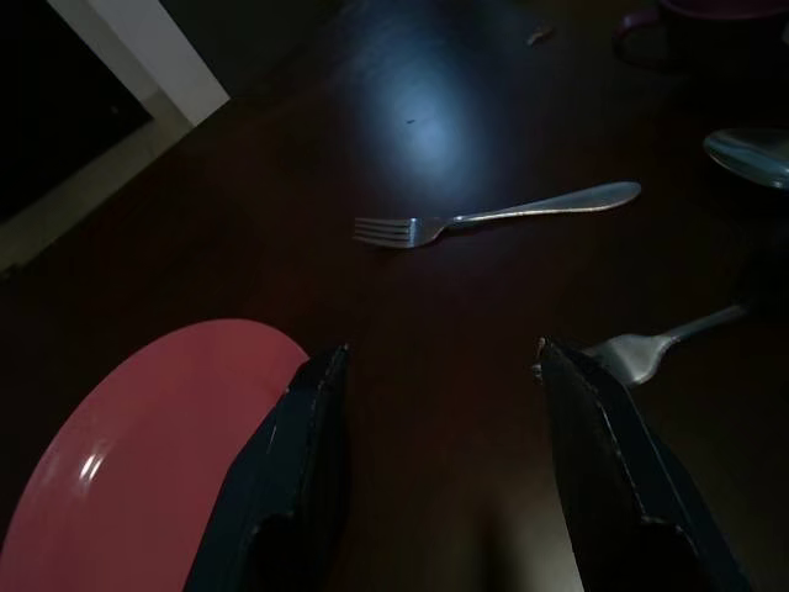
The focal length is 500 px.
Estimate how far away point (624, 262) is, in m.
0.25
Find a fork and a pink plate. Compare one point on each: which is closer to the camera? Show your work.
Fork: pixel (407, 233), depth: about 32.0 cm
Pink plate: pixel (114, 511), depth: about 29.0 cm
Depths: 29.0 < 32.0
Closer to the camera: pink plate
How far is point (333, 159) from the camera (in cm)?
40.3
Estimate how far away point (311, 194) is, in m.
0.39
